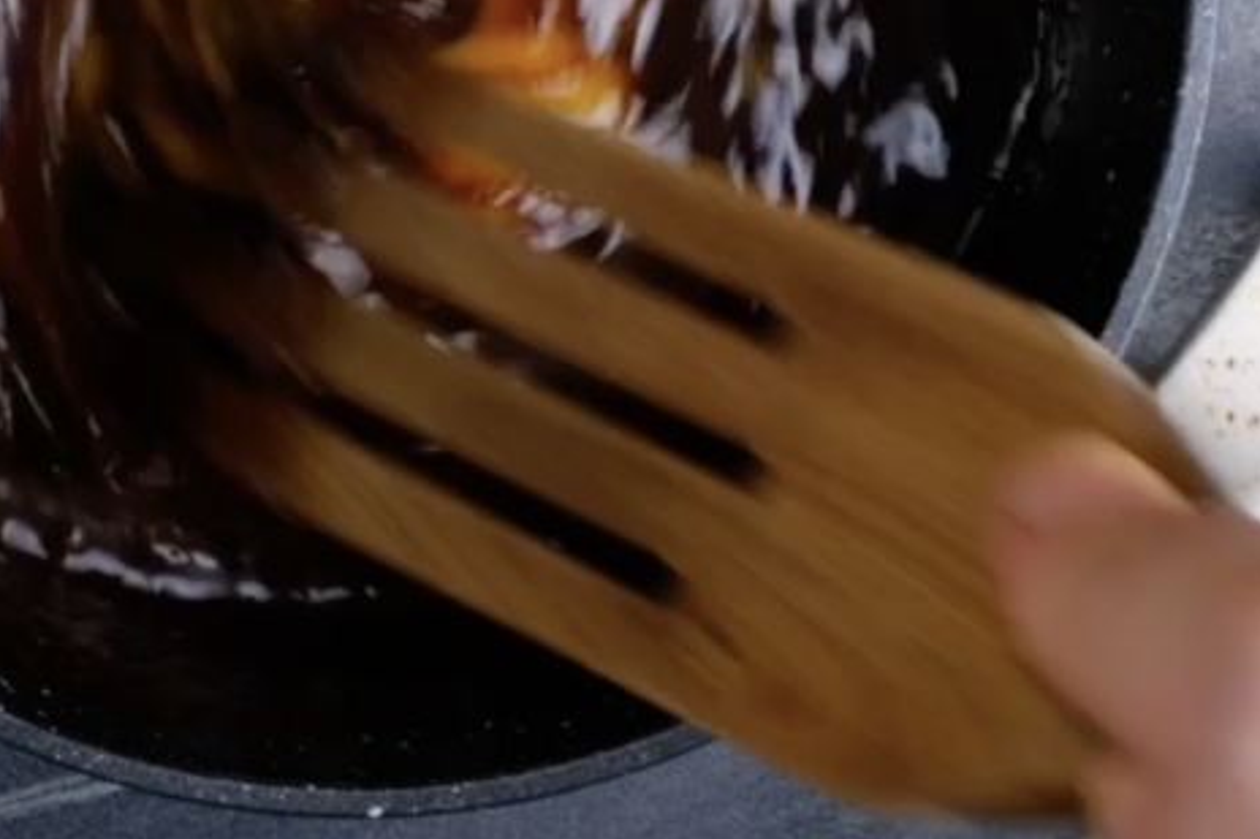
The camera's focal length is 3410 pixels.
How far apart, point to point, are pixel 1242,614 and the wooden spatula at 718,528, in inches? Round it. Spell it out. Three inches
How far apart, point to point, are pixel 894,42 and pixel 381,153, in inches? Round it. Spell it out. Three inches
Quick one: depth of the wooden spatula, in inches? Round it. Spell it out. Seventeen inches
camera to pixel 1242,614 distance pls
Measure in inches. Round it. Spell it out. Fourteen inches
